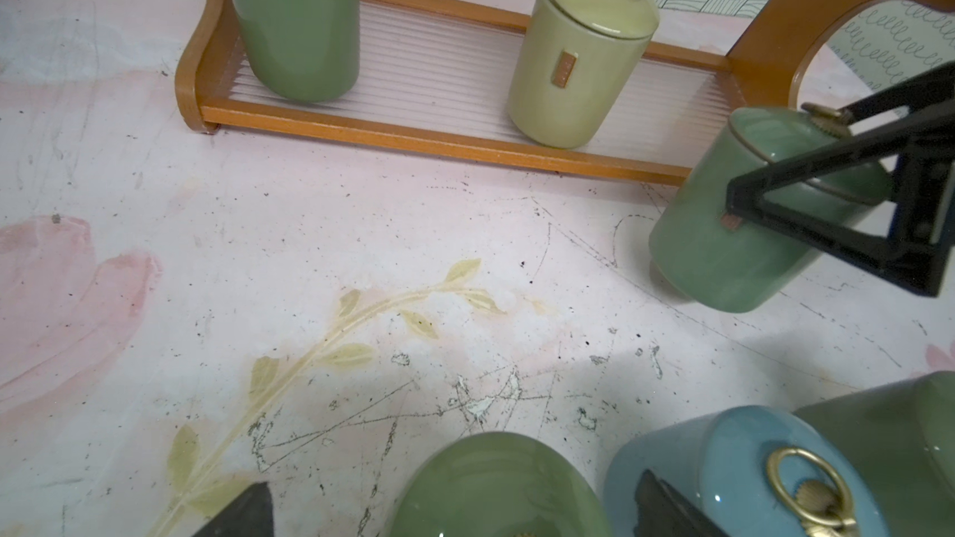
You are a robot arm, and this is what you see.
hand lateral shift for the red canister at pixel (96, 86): No red canister in this image.
